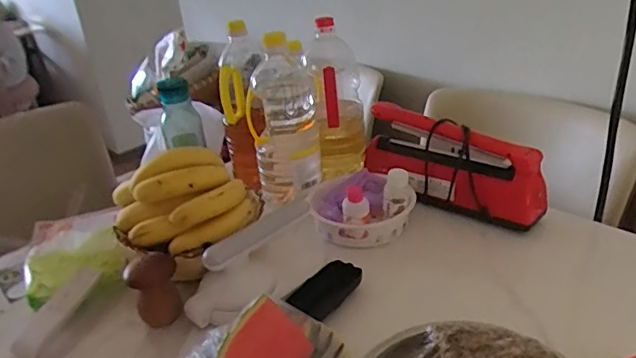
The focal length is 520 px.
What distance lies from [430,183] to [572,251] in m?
0.21

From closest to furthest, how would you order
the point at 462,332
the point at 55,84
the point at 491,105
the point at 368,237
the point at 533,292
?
the point at 462,332, the point at 533,292, the point at 368,237, the point at 491,105, the point at 55,84

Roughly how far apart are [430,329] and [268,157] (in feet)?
1.35

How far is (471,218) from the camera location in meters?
0.76

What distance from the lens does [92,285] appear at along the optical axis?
0.68m

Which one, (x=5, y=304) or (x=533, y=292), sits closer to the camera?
(x=533, y=292)

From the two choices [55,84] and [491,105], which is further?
[55,84]

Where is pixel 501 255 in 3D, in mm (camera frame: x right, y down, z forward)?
(250, 104, 705)

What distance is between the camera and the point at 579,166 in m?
0.95

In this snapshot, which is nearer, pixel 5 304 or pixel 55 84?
pixel 5 304

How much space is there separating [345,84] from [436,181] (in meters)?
0.21

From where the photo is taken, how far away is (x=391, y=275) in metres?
0.67

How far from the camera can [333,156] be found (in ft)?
2.93

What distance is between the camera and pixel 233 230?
674 millimetres

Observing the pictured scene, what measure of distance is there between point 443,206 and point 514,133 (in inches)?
12.68

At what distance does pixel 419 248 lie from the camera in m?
0.73

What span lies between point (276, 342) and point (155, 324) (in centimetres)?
18.6

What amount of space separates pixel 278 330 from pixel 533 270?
352 millimetres

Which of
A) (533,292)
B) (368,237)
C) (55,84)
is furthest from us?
(55,84)

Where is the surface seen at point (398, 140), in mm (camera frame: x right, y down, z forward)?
(131, -63, 849)

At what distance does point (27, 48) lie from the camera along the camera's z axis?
1.66 m

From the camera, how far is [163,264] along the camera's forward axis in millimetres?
632

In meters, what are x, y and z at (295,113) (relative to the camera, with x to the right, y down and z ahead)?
(-0.032, -0.094, 0.747)
